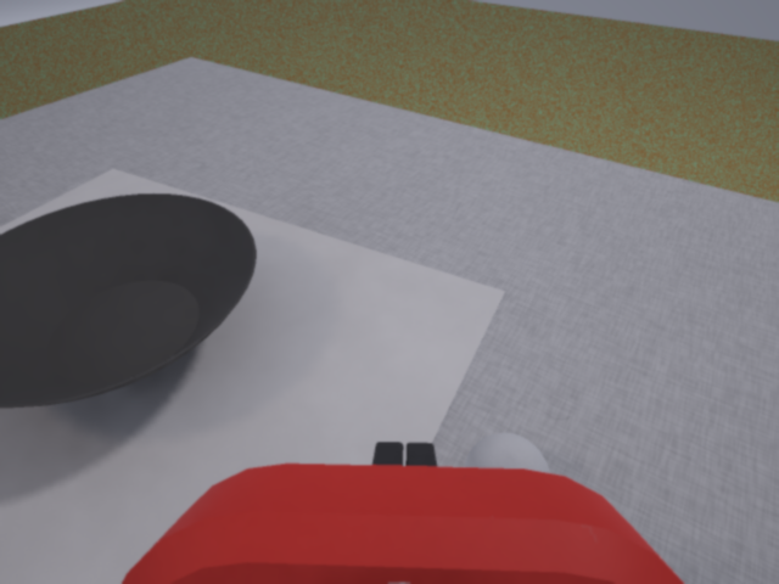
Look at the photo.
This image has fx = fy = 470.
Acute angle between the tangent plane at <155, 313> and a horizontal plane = 0°
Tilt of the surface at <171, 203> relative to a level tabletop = 52°
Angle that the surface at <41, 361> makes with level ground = 40°
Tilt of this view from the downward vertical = 47°
